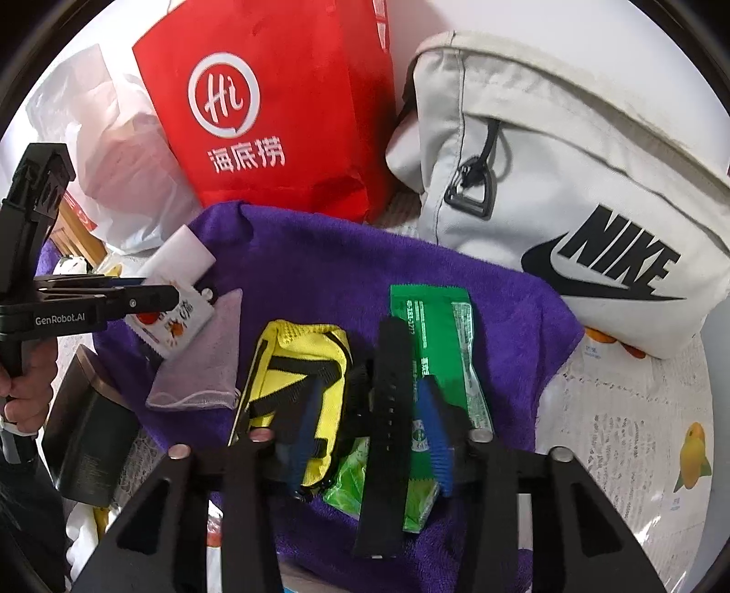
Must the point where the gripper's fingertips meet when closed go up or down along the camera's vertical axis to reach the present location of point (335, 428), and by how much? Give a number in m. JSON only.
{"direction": "down", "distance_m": 0.022}

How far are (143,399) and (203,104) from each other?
0.827 feet

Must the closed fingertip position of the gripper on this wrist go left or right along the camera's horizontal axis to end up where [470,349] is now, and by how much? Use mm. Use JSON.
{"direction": "right", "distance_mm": 56}

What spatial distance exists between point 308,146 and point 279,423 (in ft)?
0.664

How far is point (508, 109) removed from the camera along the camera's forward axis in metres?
0.118

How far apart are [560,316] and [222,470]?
0.616 ft

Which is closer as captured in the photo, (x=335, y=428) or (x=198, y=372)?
(x=335, y=428)

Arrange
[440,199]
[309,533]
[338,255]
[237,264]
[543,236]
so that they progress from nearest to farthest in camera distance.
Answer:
1. [309,533]
2. [543,236]
3. [440,199]
4. [338,255]
5. [237,264]

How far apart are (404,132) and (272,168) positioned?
0.388 ft

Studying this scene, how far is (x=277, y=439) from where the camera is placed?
0.244 ft

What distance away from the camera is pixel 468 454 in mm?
71

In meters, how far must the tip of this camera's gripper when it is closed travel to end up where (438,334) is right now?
0.055

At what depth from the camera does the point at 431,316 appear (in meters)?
0.170

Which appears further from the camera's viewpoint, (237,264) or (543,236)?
(237,264)

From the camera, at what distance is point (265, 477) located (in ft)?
0.204

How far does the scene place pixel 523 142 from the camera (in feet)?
0.407

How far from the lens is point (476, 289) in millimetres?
182

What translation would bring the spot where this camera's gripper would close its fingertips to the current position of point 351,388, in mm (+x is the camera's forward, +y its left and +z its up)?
(15, 11, -5)

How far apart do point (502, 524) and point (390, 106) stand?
0.292 metres

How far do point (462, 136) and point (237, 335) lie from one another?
21.1 cm

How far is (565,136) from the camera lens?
10.8 cm

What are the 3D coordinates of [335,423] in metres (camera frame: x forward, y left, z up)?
(0.132, 0.018, -0.057)

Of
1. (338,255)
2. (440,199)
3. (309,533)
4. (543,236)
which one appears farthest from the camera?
(338,255)

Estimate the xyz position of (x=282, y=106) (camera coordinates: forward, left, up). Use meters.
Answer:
(0.165, 0.068, 0.156)

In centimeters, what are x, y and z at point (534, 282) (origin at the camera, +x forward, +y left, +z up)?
(16.2, -10.8, 1.8)

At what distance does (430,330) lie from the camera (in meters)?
0.164

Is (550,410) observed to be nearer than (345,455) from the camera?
No
